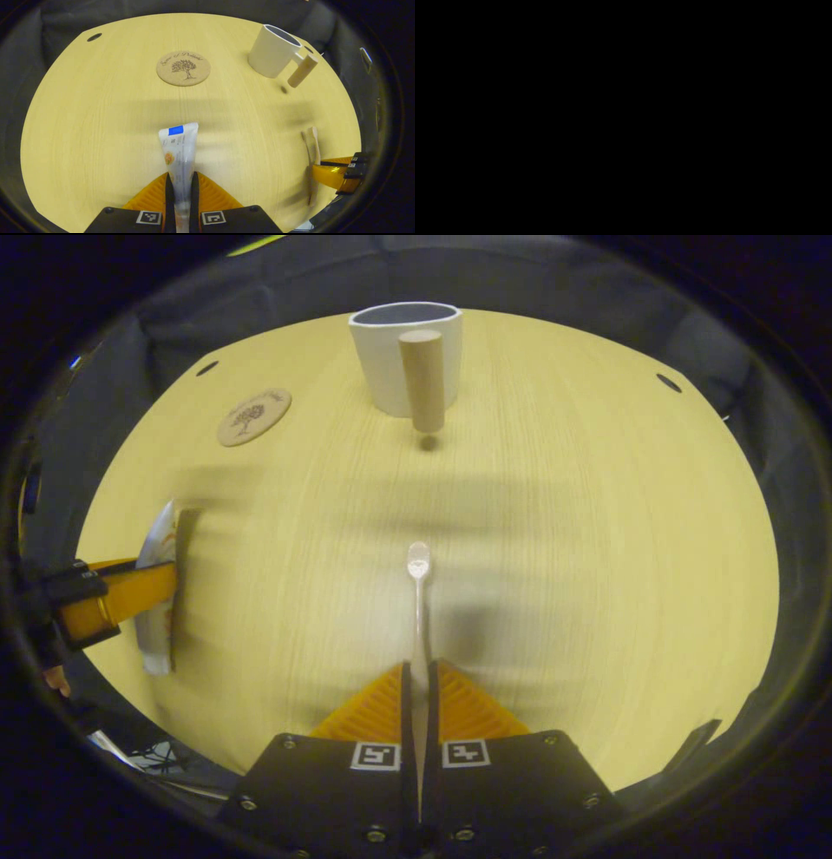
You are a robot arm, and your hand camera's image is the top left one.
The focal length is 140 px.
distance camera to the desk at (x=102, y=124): 15.8cm
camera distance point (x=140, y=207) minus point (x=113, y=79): -13.0cm
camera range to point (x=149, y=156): 15.5cm
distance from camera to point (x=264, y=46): 20.7cm
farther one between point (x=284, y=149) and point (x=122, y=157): Point (x=284, y=149)
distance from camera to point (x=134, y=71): 20.8cm
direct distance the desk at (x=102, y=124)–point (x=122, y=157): 6.7cm
